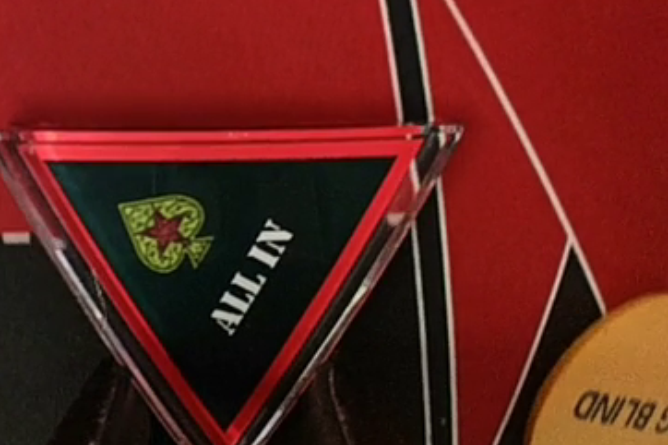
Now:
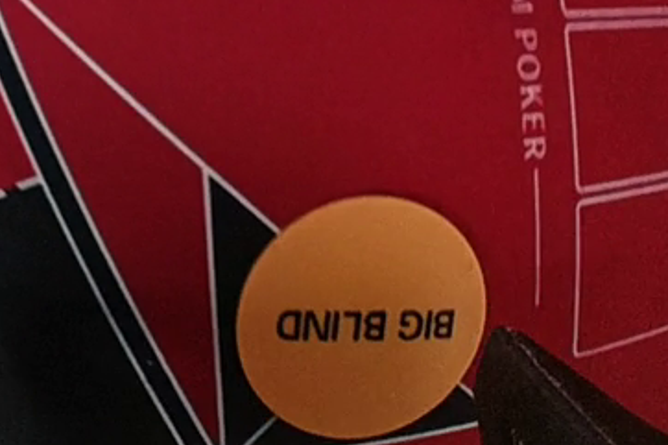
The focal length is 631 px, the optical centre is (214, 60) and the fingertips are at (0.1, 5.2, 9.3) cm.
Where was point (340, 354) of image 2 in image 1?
[609, 437]
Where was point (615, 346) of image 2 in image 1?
out of view
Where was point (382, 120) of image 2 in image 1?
out of view
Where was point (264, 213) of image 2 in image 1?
[601, 292]
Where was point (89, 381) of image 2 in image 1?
[372, 430]
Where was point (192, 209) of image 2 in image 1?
[545, 273]
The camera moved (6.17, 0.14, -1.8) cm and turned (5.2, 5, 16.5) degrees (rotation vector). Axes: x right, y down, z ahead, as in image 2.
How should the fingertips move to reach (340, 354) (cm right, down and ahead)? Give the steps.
In image 1: (609, 437)
Lens distortion: too large to triangulate
Estimated depth ~ 10.8 cm
Right of the camera ~ 2.4 cm
Down from the camera ~ 5.5 cm
From the fingertips = (right, down, depth) - fingertips = (2.4, 5.5, 10.8) - (0.1, 5.2, 9.3) = (2.3, 0.3, 1.5) cm
Between the fingers? maybe
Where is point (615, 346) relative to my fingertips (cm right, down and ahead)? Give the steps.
In image 1: out of view, so can't triangulate
Estimated depth ~ 11.2 cm
Right of the camera ~ 9.0 cm
Down from the camera ~ 6.4 cm
From the fingertips = (right, down, depth) - fingertips = (9.0, 6.4, 11.2) - (0.1, 5.2, 9.3) = (8.9, 1.2, 1.9) cm
Between the fingers? no
